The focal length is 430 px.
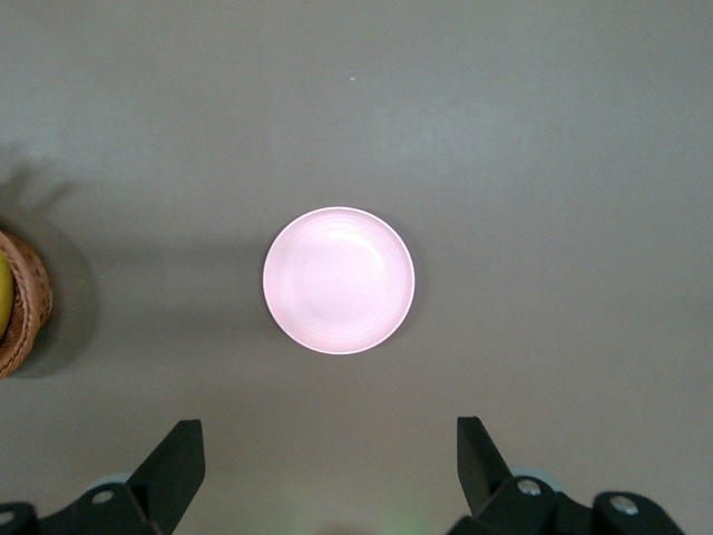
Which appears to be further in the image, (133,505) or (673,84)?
(673,84)

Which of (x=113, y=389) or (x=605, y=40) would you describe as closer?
(x=605, y=40)

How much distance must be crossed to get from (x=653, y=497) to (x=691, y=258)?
1.201 ft

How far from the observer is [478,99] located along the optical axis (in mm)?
539

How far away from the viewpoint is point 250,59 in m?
0.53

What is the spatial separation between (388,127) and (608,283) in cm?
36.4

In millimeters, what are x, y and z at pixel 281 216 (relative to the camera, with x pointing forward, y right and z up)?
(569, -103, 69)

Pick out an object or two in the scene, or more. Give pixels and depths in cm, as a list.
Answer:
- pink plate [338, 281]: 57.7 cm

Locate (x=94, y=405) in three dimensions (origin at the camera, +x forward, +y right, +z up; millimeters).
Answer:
(625, -388, -199)

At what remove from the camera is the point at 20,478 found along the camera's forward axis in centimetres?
65.0

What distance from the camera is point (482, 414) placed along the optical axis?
62.0cm

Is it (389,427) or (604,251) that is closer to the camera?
(604,251)

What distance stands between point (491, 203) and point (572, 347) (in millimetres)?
234

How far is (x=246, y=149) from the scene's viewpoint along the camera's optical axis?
1.816 feet

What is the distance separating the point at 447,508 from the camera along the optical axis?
652mm

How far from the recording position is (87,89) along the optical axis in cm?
54.2

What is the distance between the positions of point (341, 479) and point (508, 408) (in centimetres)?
26.9

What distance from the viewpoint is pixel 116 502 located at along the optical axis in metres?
0.10
